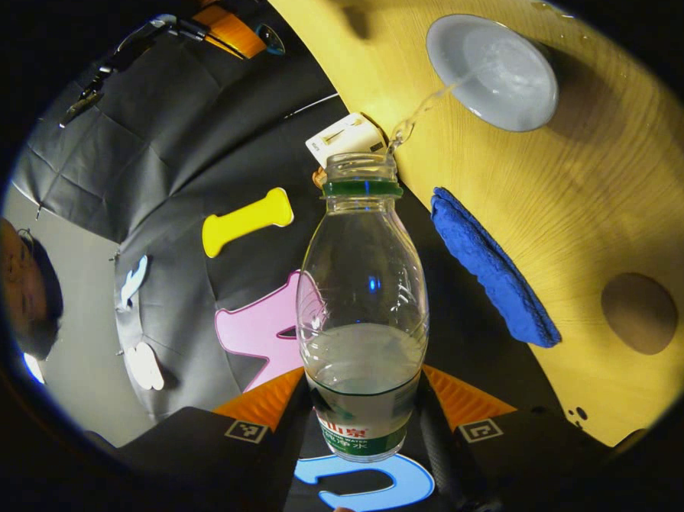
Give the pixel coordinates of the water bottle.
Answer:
(362, 297)

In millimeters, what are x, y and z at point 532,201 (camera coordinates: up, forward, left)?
(55, 159, -163)

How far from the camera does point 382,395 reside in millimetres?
89

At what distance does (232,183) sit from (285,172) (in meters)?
0.186

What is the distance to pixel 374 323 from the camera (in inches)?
3.62

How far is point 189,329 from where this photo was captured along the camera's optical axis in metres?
0.612

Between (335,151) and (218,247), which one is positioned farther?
(218,247)

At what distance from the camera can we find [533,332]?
24.4 cm

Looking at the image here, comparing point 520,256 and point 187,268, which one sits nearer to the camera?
point 520,256

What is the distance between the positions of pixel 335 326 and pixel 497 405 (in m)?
0.084

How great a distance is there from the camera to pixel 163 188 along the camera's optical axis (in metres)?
0.701

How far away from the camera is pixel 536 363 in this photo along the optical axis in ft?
1.147

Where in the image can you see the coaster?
(638, 313)

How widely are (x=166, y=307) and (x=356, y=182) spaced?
86.0 cm

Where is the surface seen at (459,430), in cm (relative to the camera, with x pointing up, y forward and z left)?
(-7.4, 6.0, -4.1)

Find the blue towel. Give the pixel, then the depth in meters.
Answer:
(491,267), 0.312 meters

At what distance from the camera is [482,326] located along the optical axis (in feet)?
1.382

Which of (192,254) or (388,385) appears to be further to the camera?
(192,254)

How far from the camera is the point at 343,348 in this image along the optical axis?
0.093 m

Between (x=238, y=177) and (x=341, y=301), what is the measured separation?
75.2 cm

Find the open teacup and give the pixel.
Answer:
[493, 72]
